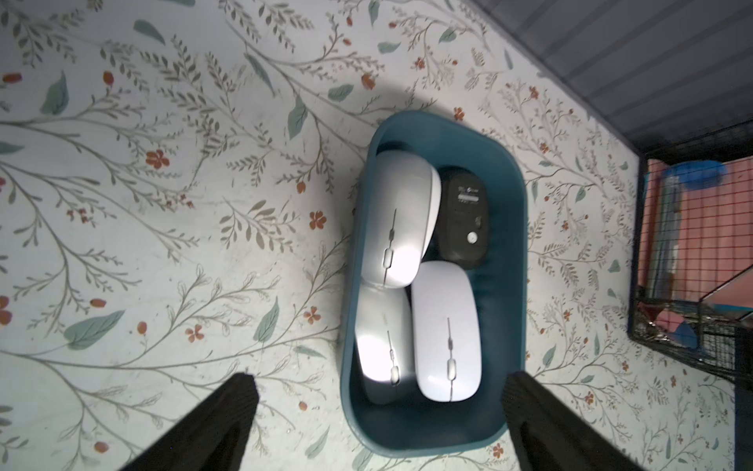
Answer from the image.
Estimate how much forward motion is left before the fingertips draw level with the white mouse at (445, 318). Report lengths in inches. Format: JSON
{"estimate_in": 4.4}
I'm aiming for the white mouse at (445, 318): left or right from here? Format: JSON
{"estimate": "right"}
